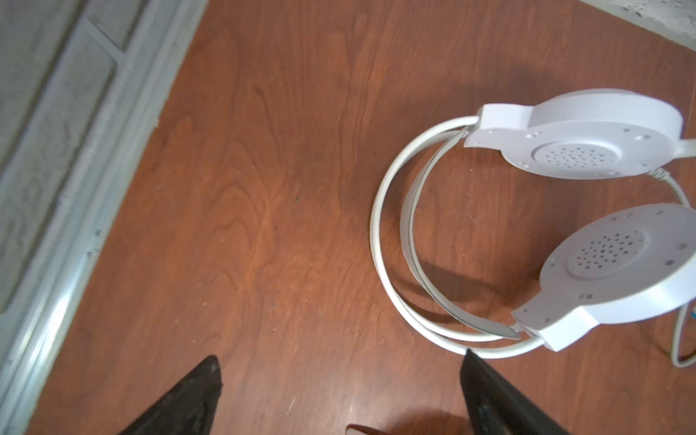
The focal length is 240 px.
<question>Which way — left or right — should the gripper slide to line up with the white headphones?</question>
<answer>right</answer>
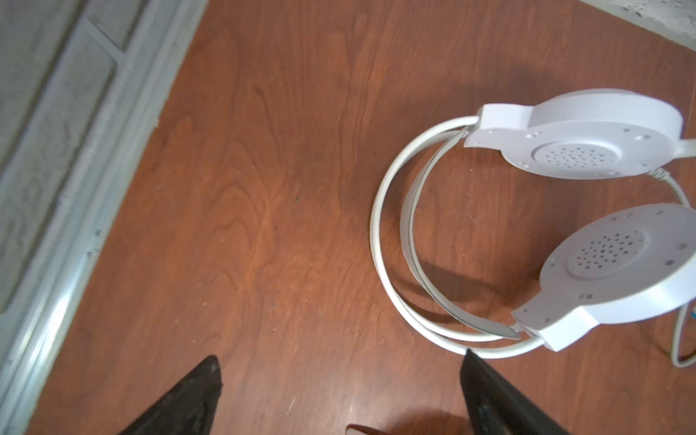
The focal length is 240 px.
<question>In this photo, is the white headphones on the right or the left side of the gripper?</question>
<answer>right</answer>
